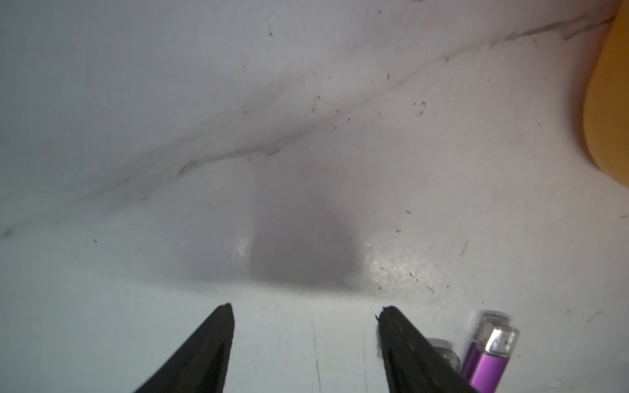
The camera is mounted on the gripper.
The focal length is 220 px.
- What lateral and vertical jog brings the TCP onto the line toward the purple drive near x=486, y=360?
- right: 0.094 metres, down: 0.039 metres
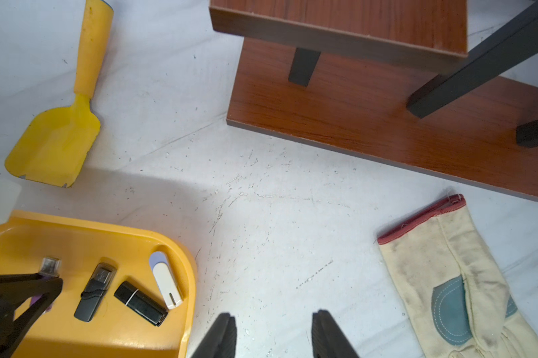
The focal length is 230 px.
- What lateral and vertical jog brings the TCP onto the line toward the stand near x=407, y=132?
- right: 0.169 metres, up: 0.029 metres
